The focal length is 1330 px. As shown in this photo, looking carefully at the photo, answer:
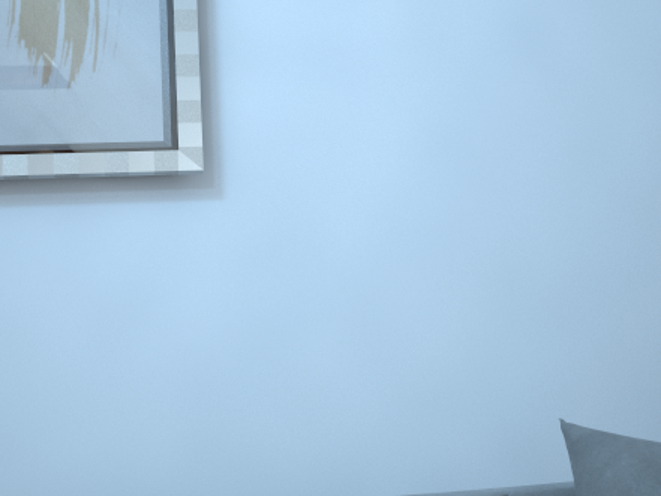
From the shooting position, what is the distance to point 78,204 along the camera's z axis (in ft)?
6.50

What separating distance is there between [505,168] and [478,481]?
48cm

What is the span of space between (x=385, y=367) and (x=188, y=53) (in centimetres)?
56

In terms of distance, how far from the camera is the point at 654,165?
2.12 metres

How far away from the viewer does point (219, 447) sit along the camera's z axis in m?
1.95

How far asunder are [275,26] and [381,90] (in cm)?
20

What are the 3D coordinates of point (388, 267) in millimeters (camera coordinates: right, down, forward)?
(89, 29, 2031)

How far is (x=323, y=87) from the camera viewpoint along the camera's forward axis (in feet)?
6.78

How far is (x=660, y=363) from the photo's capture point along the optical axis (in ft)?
6.78

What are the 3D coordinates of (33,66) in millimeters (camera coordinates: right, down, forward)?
(-441, -270, 1972)

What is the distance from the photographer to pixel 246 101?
6.71ft

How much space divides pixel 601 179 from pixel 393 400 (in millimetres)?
488

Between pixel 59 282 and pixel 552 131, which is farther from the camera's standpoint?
pixel 552 131

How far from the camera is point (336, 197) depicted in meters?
2.04

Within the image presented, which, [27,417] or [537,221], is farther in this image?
[537,221]

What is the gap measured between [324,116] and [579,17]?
0.46 metres

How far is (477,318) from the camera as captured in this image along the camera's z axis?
2.04 m

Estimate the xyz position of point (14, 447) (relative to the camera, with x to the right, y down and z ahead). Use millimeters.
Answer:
(-442, 277, 1909)

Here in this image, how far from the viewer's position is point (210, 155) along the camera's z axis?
202cm

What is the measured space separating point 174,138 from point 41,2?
0.29 m
